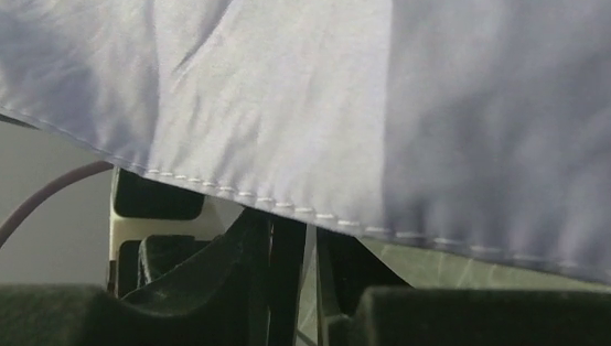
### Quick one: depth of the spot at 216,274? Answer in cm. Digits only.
8.7

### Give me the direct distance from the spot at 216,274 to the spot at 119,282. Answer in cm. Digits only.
13.1

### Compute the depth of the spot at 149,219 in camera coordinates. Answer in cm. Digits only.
22.3

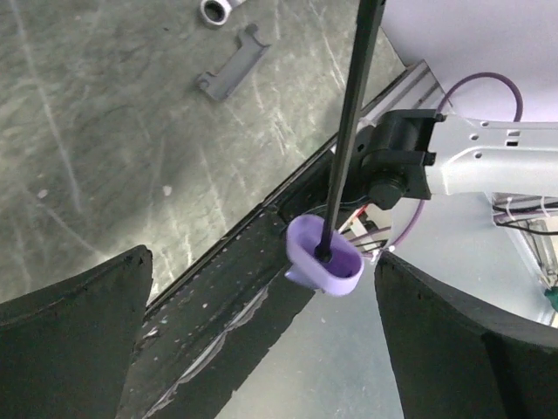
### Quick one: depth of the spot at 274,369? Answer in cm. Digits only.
40.1

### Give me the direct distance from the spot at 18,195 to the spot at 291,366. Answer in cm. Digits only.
31.3

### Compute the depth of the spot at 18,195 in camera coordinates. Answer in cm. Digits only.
31.1

